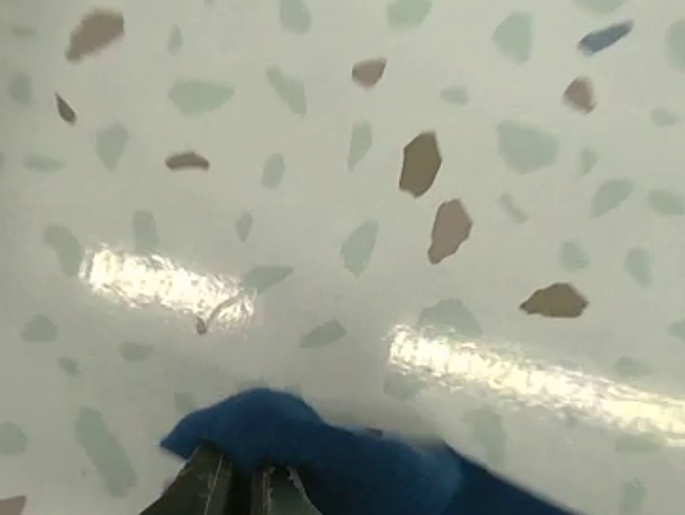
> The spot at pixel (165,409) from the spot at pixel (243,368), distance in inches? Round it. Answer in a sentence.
A string stretched from the spot at pixel (165,409) to the spot at pixel (243,368) would measure 1 inch.
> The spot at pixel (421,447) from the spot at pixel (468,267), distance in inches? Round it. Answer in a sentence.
A string stretched from the spot at pixel (421,447) to the spot at pixel (468,267) would measure 2 inches.
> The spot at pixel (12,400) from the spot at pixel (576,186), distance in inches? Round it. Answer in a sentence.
A string stretched from the spot at pixel (12,400) to the spot at pixel (576,186) would measure 8 inches.
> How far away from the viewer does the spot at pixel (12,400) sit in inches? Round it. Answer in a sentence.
Relative to the camera, the spot at pixel (12,400) sits at a depth of 9 inches.
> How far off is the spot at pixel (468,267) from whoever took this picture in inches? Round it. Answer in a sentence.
Measured from the camera, the spot at pixel (468,267) is 9 inches away.
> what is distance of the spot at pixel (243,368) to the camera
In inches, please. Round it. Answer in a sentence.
Relative to the camera, the spot at pixel (243,368) sits at a depth of 9 inches.
